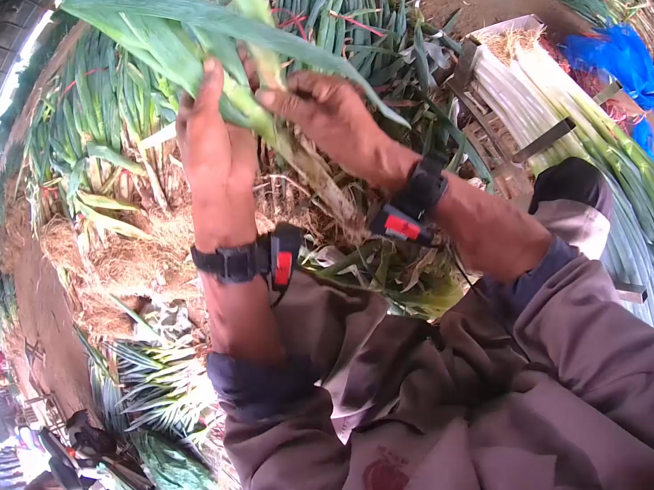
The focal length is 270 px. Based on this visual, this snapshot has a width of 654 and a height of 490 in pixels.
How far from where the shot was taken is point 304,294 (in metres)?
0.387

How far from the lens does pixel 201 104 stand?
0.197 m

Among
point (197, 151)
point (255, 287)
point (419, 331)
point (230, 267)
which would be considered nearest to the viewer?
point (197, 151)

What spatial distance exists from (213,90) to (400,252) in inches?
22.97

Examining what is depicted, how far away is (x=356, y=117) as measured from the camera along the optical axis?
23.2 cm

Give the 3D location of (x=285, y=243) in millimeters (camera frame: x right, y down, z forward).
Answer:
(-40, -2, 262)

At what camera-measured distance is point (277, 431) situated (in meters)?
0.219

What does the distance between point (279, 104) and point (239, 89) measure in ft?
0.149

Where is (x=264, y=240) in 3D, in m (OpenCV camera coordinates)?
(-0.063, -0.004, 0.269)

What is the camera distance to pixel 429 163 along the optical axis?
23.7 cm

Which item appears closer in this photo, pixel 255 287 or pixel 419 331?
pixel 255 287

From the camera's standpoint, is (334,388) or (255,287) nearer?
(255,287)

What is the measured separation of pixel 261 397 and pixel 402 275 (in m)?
0.496

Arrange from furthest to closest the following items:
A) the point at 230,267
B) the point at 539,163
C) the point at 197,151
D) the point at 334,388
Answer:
the point at 539,163
the point at 334,388
the point at 230,267
the point at 197,151

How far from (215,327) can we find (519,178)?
2.347ft

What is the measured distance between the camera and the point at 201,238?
9.24 inches

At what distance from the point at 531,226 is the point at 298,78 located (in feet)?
0.938

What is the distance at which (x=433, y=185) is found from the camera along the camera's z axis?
239 millimetres

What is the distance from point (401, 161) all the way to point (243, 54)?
0.196 metres

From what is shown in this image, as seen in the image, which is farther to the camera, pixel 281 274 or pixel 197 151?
pixel 281 274

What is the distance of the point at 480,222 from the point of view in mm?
239

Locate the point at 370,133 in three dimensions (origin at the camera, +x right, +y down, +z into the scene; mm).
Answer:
(40, -104, 238)

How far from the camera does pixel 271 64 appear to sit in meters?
0.209
